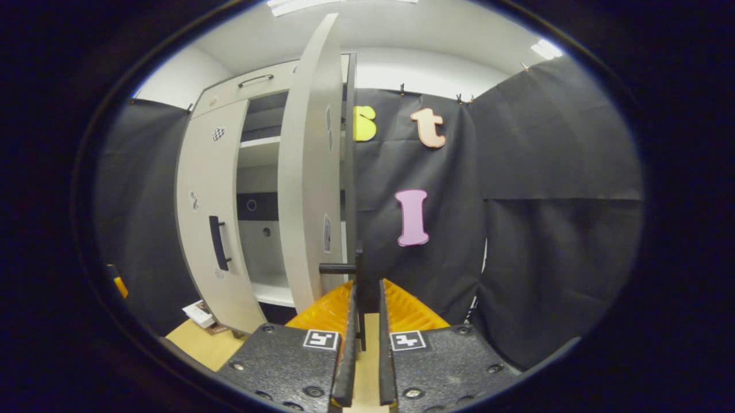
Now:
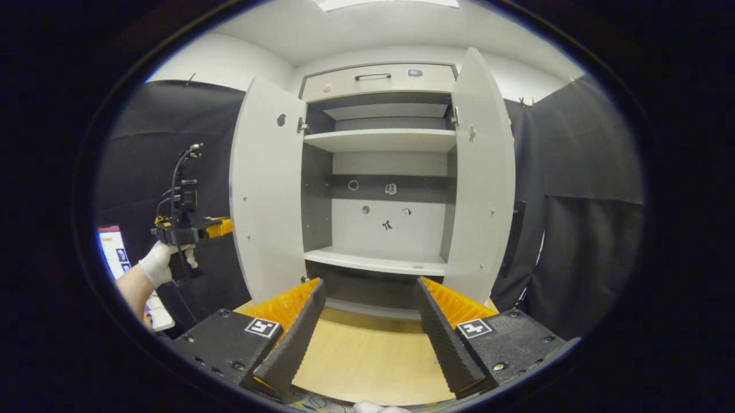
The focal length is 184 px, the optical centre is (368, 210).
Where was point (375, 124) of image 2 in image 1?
[272, 134]
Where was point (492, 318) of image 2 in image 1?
on the gripper
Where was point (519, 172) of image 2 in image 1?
[452, 176]
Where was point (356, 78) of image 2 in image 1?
[240, 85]
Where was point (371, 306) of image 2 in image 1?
hidden
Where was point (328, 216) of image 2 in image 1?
hidden
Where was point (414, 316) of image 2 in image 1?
hidden
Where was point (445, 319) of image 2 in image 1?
on the gripper
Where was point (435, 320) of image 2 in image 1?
on the gripper
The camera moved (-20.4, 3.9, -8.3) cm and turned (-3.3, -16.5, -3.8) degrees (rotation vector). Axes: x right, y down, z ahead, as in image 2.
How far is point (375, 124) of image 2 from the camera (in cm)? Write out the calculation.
In image 1: (272, 134)
Lens distortion: too large to triangulate
Estimated depth ≈ 74.4 cm
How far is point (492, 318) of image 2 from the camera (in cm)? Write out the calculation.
In image 1: it moves with the camera, so can't triangulate
Estimated depth ≈ 6.3 cm
